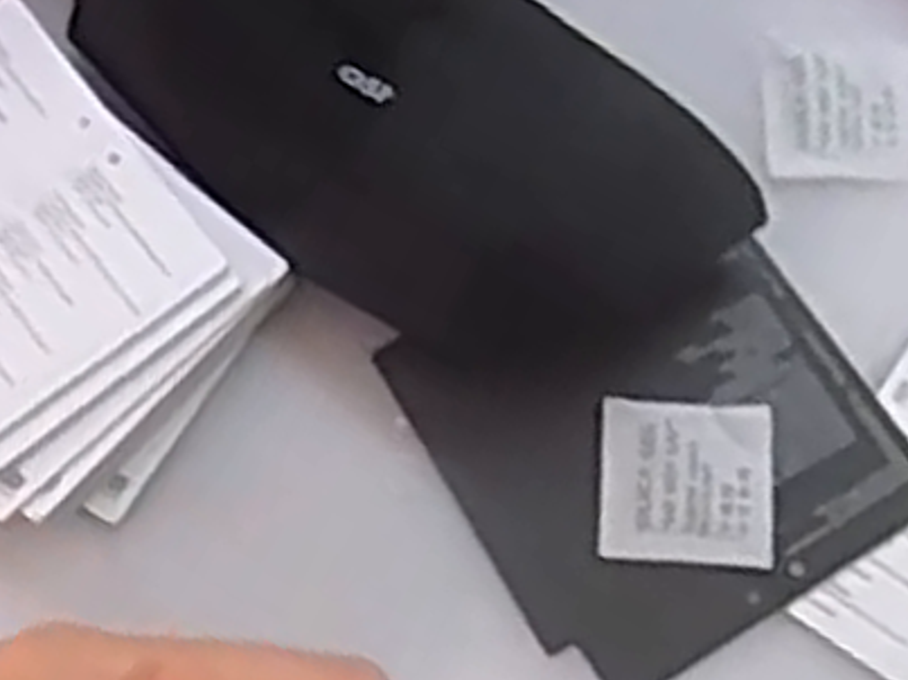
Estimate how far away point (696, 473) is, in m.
0.43
